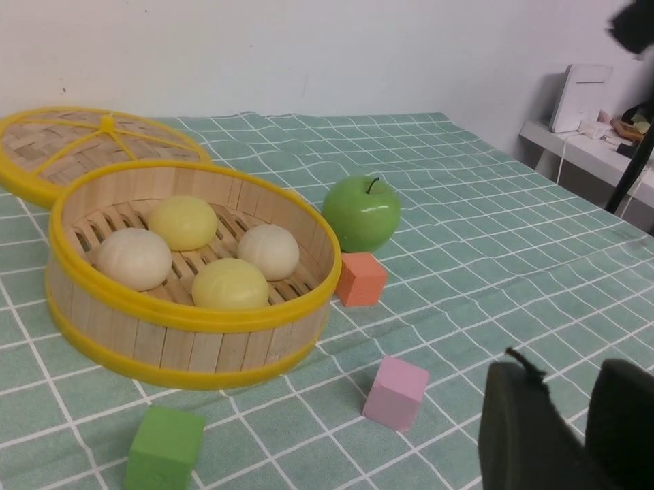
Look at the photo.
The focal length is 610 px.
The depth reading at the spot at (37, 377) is 39.3 centimetres.
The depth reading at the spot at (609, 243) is 83.6 centimetres.
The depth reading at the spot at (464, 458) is 41.2 centimetres.
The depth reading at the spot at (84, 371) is 40.7 centimetres.
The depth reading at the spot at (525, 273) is 68.8 centimetres.
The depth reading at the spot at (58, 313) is 42.8 centimetres.
